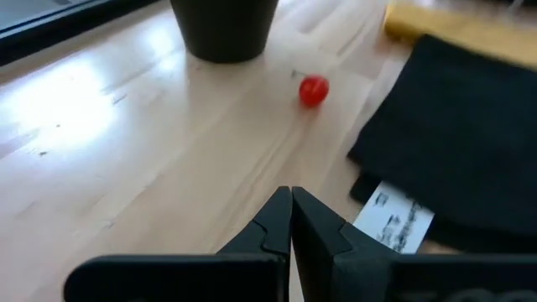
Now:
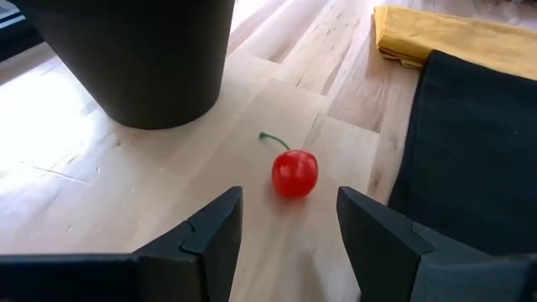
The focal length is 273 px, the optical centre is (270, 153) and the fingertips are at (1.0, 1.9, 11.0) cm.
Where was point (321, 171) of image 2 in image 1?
[331, 91]
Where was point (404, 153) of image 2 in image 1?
[390, 92]
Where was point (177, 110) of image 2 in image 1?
[237, 49]
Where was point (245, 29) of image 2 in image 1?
[283, 10]
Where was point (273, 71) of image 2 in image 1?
[302, 39]
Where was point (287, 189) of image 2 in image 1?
[307, 98]
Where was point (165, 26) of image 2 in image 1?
out of view
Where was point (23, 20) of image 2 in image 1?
out of view
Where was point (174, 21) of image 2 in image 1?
out of view
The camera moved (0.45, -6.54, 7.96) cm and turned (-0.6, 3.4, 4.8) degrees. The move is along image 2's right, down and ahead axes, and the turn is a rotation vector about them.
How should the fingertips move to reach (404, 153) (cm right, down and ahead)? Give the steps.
Same point in image 1: (390, 92)
Lens distortion: small
Corrected for the turn = (390, 92) rotated by (0.6, -3.4, -4.8) degrees = (366, 81)
Parallax in y = 81 - 153 = -72 px
Pixels from centre = 81 - 153 = -72 px
Depth = (focal length × move down - pixels from centre × move ahead) / parallax = (273 × (-6.54) - (-72) × 7.96) / (-72) = (-1785.42 - (-573.12)) / (-72) = -1212.3 / (-72) = 16.8 cm
Right of the camera = (x - centre x) × depth / focal length = (404 - 270) × 16.8 / 273 = 8.2 cm
Down from the camera = (y - centre y) × depth / focal length = (153 - 153) × 16.8 / 273 = 0.0 cm
Offset = (right, down, depth) - fingertips = (8.2, 0.0, 16.8) - (1.0, 1.9, 11.0) = (7.2, -1.9, 5.8) cm
Between the fingers? no
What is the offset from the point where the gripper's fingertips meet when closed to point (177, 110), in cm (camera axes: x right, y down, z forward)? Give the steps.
Same point in image 1: (237, 49)
Lens distortion: small
Corrected for the turn = (237, 49) rotated by (0.6, -3.4, -4.8) degrees = (211, 49)
Parallax in y = 49 - 110 = -61 px
Pixels from centre = 49 - 153 = -104 px
Depth = (focal length × move down - pixels from centre × move ahead) / parallax = (273 × (-6.54) - (-104) × 7.96) / (-61) = (-1785.42 - (-827.84)) / (-61) = -957.58 / (-61) = 15.7 cm
Right of the camera = (x - centre x) × depth / focal length = (177 - 270) × 15.7 / 273 = -5.3 cm
Down from the camera = (y - centre y) × depth / focal length = (110 - 153) × 15.7 / 273 = -2.5 cm
Offset = (right, down, depth) - fingertips = (-5.3, -2.5, 15.7) - (1.0, 1.9, 11.0) = (-6.3, -4.4, 4.7) cm
Between the fingers? no
